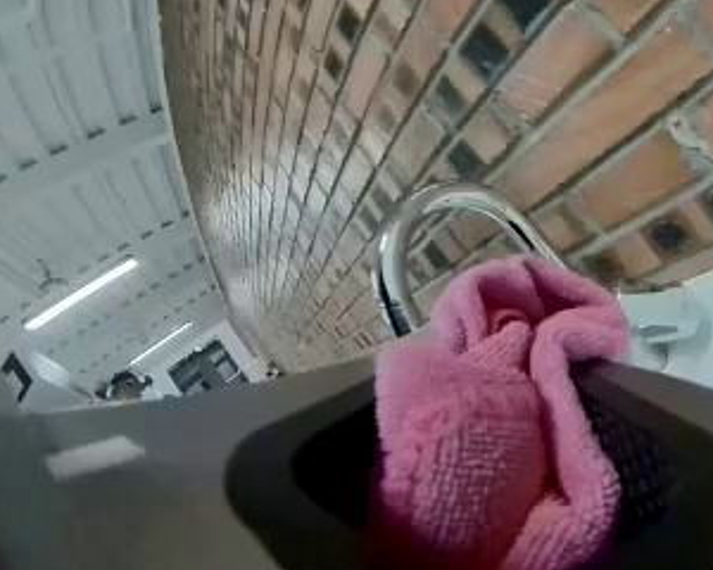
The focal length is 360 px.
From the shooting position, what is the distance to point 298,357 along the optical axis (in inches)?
96.76

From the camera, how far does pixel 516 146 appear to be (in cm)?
29.6

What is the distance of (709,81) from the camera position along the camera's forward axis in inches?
5.16

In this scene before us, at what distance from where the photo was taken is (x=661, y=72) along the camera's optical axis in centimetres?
15.4

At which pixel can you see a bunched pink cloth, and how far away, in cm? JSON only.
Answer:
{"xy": [493, 442], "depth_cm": 7.5}

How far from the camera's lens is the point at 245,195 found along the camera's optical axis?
123.3cm

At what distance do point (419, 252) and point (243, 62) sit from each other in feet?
1.880

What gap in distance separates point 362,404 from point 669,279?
31.6 cm

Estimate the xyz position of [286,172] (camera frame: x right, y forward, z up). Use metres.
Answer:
(-0.165, 0.812, 0.243)

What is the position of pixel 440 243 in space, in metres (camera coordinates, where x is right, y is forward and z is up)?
(0.114, 0.493, 0.055)

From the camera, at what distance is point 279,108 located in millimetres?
671

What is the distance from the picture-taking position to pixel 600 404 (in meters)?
0.073

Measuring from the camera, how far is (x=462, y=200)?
0.256m

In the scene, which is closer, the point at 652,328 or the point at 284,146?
the point at 652,328

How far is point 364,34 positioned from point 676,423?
461 mm

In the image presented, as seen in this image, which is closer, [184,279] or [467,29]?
[467,29]

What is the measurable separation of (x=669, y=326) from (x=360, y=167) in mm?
468

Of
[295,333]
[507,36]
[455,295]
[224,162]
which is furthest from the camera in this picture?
[295,333]
